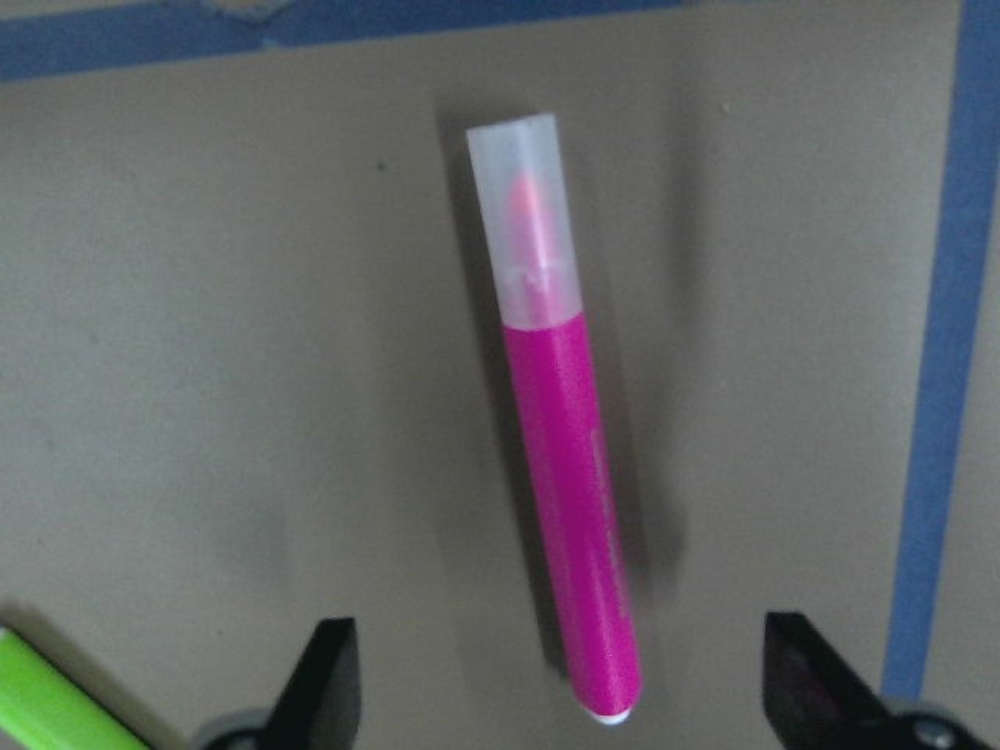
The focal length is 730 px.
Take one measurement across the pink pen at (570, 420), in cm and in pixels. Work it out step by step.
Physical size ≈ 1.5 cm
Edge pixels: (522, 429), (599, 415)
Size in pixels = √((599 − 522)² + (429 − 415)²) = 78 px
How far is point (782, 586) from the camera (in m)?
0.166
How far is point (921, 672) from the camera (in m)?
0.173
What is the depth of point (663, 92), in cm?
12.8
